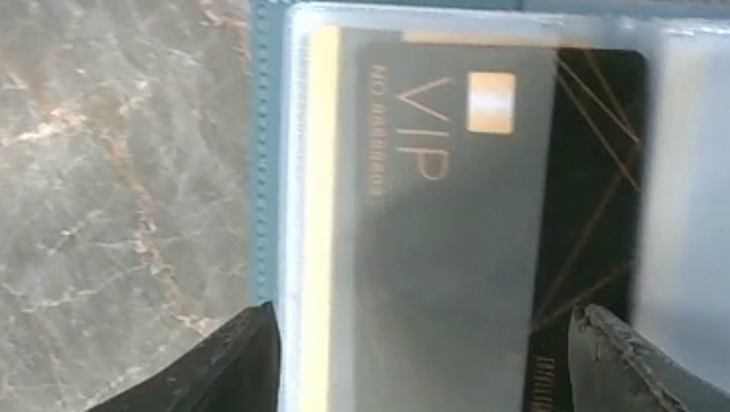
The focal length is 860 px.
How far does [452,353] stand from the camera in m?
0.166

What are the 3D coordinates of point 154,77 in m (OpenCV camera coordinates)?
(-0.049, -0.030, 0.206)

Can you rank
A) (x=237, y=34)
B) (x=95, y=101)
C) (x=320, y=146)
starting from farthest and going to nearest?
(x=95, y=101)
(x=237, y=34)
(x=320, y=146)

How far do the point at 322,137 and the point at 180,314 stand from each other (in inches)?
2.85

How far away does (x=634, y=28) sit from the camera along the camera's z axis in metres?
0.142

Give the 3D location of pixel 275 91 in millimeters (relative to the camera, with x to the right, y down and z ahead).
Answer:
(-18, -24, 180)

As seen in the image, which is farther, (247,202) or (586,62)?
(247,202)

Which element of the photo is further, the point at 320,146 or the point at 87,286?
the point at 87,286

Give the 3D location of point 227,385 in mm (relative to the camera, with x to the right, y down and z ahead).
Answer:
(-17, 23, 111)

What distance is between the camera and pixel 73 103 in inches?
8.60

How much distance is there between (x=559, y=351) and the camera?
15.6 cm

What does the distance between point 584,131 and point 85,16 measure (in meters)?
0.128

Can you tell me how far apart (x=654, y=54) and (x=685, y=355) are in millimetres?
53

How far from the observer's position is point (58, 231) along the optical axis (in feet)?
0.752

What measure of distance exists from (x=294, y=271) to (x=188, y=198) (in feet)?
0.140

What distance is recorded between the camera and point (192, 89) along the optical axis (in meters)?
0.202

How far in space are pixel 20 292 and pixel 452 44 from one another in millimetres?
149

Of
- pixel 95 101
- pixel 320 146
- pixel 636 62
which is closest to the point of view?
pixel 636 62

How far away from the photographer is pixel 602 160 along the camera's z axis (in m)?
0.146

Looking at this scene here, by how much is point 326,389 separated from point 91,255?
8.1 centimetres

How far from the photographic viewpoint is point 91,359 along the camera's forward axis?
0.232 meters

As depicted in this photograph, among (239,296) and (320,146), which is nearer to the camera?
(320,146)

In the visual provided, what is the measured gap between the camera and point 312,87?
6.60 inches
